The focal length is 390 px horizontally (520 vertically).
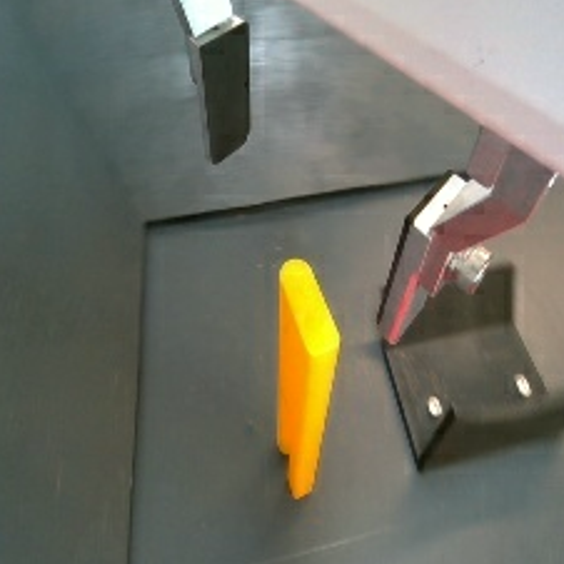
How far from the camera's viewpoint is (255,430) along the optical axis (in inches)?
11.80

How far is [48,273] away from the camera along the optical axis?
11.19 inches

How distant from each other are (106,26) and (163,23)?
0.054m

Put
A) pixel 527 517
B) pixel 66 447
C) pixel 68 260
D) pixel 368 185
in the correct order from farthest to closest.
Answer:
pixel 368 185 > pixel 68 260 > pixel 527 517 > pixel 66 447

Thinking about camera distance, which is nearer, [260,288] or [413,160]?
[260,288]

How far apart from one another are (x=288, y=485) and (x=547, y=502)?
186 millimetres

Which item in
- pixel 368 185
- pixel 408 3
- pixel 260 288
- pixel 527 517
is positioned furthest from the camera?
pixel 368 185

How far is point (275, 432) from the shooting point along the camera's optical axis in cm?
29.9

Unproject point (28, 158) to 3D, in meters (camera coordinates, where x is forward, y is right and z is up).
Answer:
(0.309, -0.203, 0.074)

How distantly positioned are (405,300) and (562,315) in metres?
0.325

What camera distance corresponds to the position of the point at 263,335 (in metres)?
0.341

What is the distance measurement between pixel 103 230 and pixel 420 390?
0.288 metres

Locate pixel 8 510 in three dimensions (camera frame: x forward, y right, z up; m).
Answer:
(0.208, -0.150, -0.094)

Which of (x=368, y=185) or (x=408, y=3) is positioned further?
(x=368, y=185)

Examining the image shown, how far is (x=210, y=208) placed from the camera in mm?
400

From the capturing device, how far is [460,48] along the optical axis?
0.221ft

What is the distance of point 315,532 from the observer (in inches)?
10.44

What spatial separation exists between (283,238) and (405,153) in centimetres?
15.1

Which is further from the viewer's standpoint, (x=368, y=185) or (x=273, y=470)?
(x=368, y=185)

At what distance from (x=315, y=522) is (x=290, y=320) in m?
0.147

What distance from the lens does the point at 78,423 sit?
0.847 feet

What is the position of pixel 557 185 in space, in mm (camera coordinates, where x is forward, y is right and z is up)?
(437, 307, 80)

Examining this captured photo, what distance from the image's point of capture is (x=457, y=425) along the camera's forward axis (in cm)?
23.5
